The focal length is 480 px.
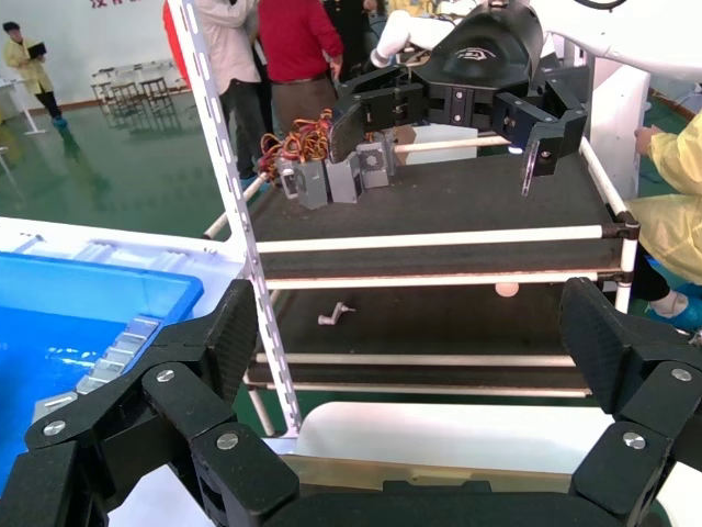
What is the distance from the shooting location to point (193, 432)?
0.091 meters

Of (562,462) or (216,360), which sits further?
(562,462)

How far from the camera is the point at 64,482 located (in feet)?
0.267

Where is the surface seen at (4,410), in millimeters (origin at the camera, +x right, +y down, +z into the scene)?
(-330, 140, 471)

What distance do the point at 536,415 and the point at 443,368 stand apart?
2.026 feet

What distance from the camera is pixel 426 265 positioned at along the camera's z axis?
1.142 metres

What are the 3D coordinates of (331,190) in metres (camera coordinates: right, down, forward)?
(-0.058, -0.229, 1.513)

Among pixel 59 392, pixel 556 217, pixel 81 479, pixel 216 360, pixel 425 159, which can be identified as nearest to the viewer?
pixel 81 479

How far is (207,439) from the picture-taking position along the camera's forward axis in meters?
0.088

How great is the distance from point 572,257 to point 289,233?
745 mm

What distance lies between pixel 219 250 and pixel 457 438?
1.471 feet

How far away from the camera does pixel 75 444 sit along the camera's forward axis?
90 millimetres

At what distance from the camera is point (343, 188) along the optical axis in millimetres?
1488

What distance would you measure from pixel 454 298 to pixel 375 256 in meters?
0.531

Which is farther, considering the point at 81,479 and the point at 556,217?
the point at 556,217

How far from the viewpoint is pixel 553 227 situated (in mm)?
1097

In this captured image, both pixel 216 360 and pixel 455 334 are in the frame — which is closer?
pixel 216 360

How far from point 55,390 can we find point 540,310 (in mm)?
1387

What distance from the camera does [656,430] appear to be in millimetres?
83

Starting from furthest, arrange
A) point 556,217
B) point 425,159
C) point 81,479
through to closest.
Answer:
point 425,159, point 556,217, point 81,479

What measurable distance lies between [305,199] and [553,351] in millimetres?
884

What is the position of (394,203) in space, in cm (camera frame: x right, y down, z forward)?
(13.1, -17.9, 142.6)

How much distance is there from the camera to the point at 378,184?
1577mm
